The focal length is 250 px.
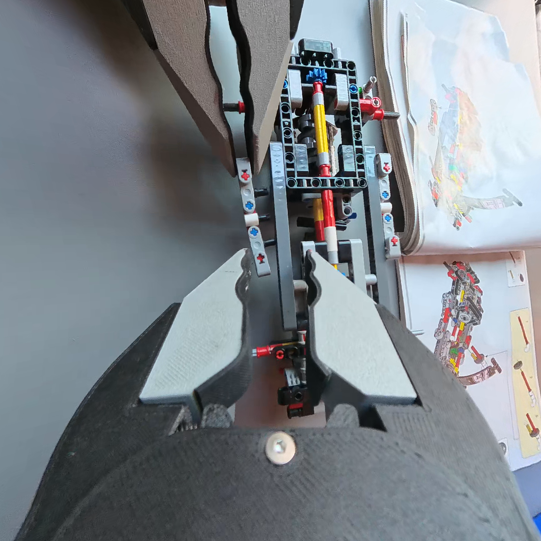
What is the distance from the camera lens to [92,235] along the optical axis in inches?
6.53

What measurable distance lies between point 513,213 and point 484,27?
0.227 metres

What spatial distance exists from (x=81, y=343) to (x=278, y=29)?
204 mm

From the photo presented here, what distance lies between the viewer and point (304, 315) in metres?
0.157

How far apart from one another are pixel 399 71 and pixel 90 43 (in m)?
0.251

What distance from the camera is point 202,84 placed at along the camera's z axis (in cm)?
12.2

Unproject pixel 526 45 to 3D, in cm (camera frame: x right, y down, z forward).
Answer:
(32.8, -28.7, 31.5)

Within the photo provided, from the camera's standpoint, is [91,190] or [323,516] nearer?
[323,516]

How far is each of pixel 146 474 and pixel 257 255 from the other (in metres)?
0.117

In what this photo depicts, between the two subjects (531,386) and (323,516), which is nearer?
(323,516)

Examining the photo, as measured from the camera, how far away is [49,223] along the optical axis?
6.29 inches

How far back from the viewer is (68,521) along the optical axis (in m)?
0.041

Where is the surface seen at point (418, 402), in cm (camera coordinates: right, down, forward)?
(3.7, 3.3, 6.0)

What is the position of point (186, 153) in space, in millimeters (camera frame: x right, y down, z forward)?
(-61, -84, 186)

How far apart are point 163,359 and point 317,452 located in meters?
0.048

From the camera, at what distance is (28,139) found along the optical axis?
160 mm

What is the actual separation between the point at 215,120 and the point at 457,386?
148mm

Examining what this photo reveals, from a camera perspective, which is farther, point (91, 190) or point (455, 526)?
point (91, 190)

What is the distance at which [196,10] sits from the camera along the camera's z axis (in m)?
0.109

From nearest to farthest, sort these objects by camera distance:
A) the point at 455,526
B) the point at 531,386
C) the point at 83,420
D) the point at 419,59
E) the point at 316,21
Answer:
the point at 455,526 → the point at 83,420 → the point at 316,21 → the point at 419,59 → the point at 531,386

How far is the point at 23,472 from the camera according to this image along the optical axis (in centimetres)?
14.7

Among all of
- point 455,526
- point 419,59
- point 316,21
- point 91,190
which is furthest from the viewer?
point 419,59

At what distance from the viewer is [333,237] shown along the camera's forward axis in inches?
6.26
